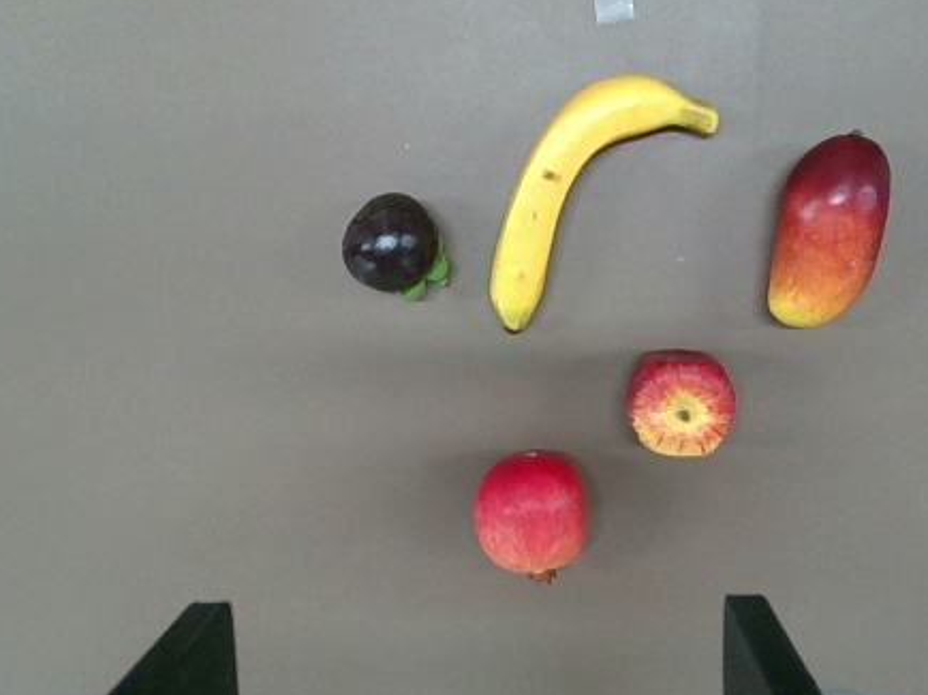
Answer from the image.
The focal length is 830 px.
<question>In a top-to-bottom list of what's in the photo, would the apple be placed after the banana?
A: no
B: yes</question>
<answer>B: yes</answer>
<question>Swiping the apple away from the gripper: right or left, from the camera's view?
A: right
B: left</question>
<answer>A: right</answer>
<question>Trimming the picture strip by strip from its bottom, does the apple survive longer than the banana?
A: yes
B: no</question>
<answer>B: no</answer>
